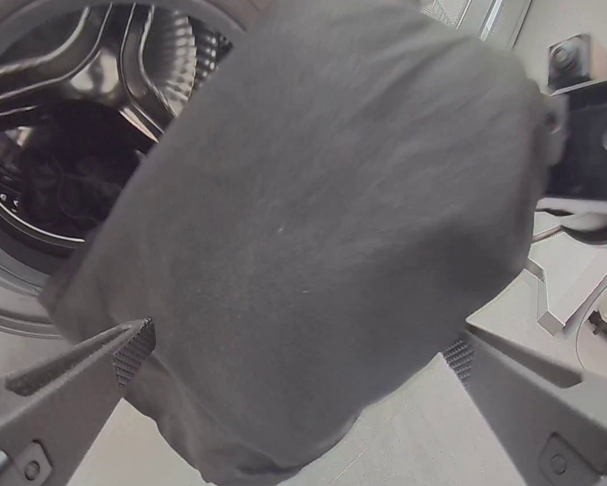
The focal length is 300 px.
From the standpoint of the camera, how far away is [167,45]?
15.17 inches

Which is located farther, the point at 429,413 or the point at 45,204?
the point at 429,413

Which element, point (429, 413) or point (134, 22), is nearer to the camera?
point (134, 22)

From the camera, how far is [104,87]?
0.36 m

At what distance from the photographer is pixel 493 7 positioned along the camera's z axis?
1425 millimetres

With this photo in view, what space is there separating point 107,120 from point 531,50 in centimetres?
252.3

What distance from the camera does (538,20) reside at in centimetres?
140.1

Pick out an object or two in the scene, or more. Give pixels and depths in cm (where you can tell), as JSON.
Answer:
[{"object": "garment", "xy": [313, 214]}, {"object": "drum", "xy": [59, 168], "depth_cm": 32.1}]

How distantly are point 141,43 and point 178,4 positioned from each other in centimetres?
29.1

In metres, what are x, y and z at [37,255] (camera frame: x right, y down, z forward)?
(-0.270, 0.028, 0.244)

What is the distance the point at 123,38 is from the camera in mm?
323

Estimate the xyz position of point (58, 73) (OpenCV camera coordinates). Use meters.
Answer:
(-0.356, -0.225, 0.300)

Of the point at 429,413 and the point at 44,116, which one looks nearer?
the point at 44,116

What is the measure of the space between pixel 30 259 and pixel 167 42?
0.38 m

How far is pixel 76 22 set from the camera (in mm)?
267

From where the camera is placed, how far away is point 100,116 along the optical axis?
0.39 m

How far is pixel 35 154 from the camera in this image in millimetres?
316
